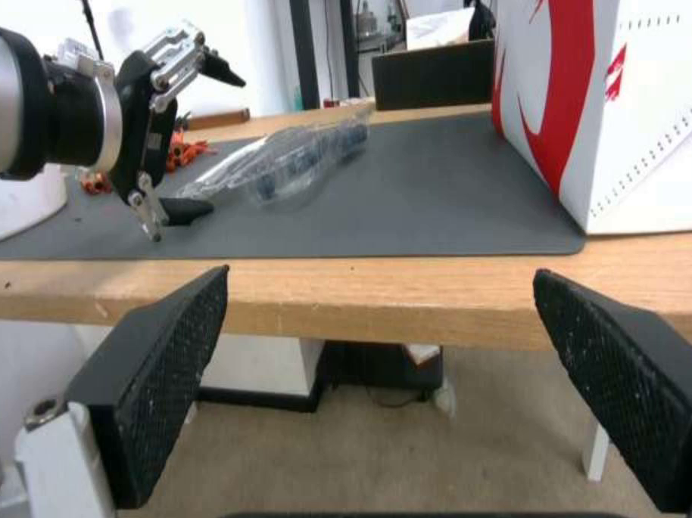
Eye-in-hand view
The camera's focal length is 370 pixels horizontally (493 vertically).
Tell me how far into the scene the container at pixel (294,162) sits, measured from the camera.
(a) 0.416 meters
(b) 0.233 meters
a
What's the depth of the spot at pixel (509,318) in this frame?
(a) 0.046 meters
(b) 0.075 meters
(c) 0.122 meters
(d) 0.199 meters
d
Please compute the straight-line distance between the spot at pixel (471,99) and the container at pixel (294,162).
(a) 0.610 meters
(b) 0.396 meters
b
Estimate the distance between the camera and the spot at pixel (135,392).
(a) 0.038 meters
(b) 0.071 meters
b
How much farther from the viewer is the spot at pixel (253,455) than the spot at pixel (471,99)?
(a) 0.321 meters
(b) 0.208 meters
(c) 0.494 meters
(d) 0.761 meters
c
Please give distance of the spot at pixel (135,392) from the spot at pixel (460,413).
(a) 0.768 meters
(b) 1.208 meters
b
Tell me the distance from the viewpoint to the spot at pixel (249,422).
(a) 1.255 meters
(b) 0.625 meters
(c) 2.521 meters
a
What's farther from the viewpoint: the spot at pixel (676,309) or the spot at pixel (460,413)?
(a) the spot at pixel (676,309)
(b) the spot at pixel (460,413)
b
